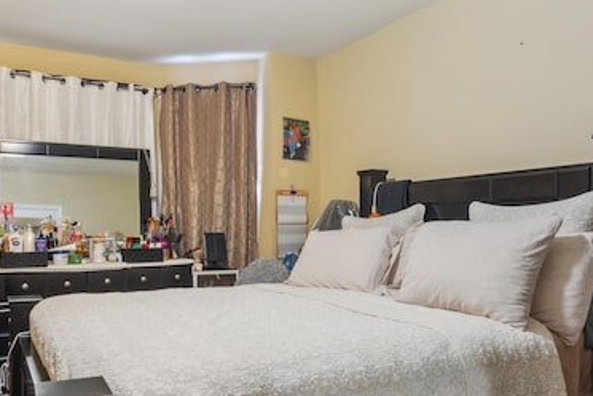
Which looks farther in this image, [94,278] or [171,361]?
[94,278]

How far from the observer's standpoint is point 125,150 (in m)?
3.67

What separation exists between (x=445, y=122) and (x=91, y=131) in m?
2.51

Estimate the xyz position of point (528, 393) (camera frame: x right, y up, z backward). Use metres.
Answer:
(0.75, -0.64, -1.64)

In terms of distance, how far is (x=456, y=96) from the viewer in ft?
10.1

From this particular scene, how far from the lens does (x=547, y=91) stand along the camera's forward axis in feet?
8.72

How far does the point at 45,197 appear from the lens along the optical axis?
3331mm

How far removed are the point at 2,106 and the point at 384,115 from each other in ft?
8.90

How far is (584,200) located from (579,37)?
874 mm

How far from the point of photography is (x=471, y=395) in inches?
59.0

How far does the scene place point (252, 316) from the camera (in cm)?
182

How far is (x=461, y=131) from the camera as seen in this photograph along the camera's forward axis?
9.98 feet

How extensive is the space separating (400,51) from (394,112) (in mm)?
399

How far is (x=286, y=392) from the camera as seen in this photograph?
3.85 feet

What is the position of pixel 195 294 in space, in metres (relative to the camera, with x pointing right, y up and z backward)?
(-0.52, -0.49, -2.36)

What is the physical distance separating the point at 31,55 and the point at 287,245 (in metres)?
2.47

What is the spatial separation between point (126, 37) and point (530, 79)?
8.50 feet

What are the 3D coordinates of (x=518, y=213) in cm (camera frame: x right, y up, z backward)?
(101, -8, -237)

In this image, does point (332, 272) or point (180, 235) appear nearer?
point (332, 272)

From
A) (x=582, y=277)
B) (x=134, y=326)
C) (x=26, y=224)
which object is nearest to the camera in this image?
(x=134, y=326)

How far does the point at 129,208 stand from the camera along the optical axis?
3.66 meters

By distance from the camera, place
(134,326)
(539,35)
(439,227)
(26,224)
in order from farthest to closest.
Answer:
(26,224) → (539,35) → (439,227) → (134,326)

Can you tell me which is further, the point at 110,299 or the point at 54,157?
the point at 54,157
